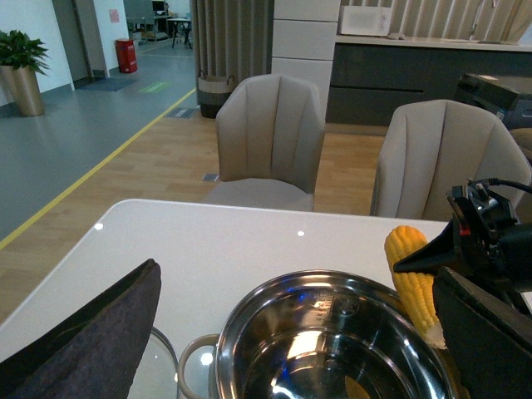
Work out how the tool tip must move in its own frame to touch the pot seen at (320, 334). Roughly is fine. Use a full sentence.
My fingers reach the pot seen at (320, 334) once I move 2 inches right, 11 inches down and 8 inches forward.
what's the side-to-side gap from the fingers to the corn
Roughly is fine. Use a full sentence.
The side-to-side move that centers the gripper on the corn is 6 inches right.
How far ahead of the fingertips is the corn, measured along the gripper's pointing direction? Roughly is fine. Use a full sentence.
Along the gripper's pointing direction, the corn lies ahead of the fingertips by 8 inches.
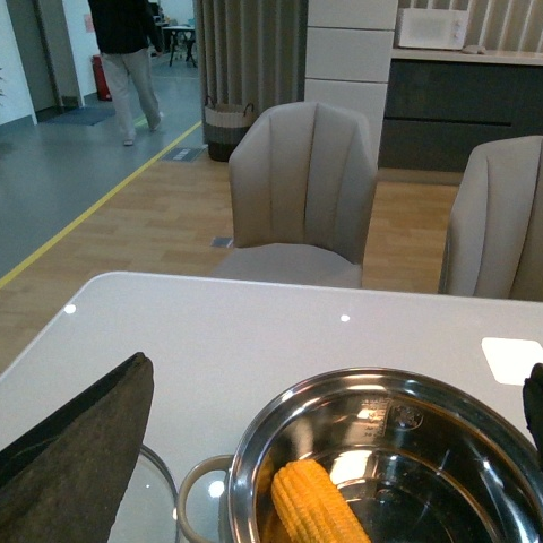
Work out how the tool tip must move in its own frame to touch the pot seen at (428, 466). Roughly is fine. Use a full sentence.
My fingers reach the pot seen at (428, 466) once I move 4 inches right, 11 inches down and 8 inches forward.
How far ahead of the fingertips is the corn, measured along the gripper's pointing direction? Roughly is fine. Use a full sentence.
Along the gripper's pointing direction, the corn lies ahead of the fingertips by 5 inches.
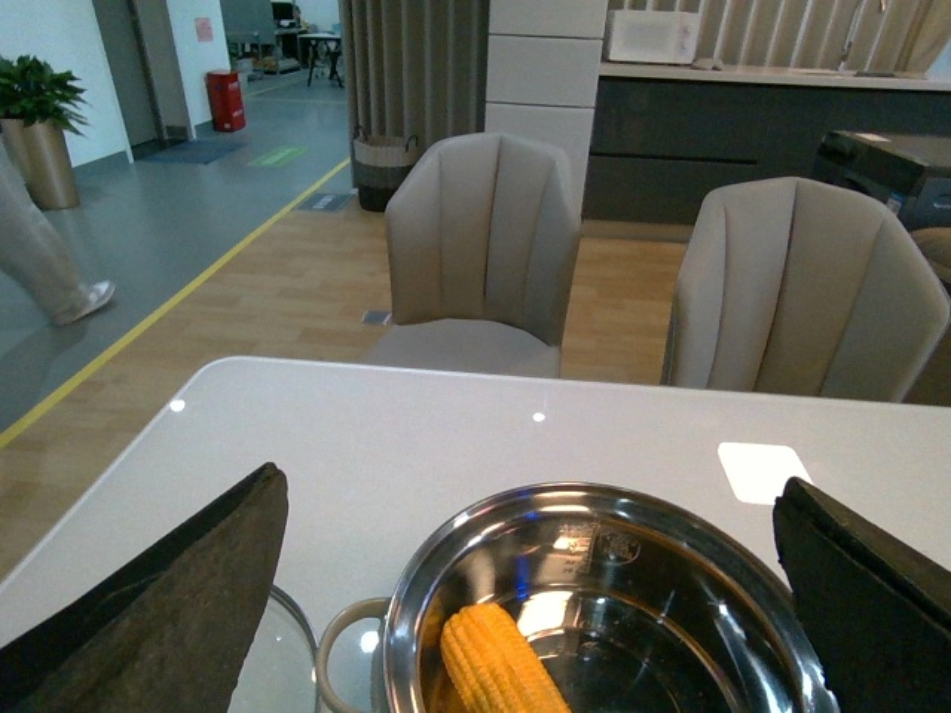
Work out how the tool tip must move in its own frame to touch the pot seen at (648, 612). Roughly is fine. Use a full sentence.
My fingers reach the pot seen at (648, 612) once I move 4 inches right, 11 inches down and 8 inches forward.
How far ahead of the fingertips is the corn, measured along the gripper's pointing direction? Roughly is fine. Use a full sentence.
Along the gripper's pointing direction, the corn lies ahead of the fingertips by 5 inches.
